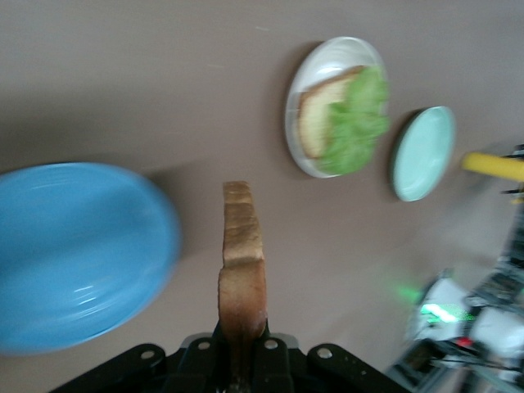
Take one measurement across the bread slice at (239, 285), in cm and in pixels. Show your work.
True size ≈ 1.8 cm
Endpoints: (219, 285), (265, 285)
Size in pixels = 265 − 219 = 46 px
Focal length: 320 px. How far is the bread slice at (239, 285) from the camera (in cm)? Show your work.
Distance = focal length × true size ÷ size in pixels = 320 × 1.8 ÷ 46 = 12.5 cm
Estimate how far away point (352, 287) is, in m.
0.71
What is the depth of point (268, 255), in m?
0.51
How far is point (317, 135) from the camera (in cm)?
45.7
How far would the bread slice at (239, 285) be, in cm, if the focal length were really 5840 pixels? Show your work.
Distance = focal length × true size ÷ size in pixels = 5840 × 1.8 ÷ 46 = 228.5 cm
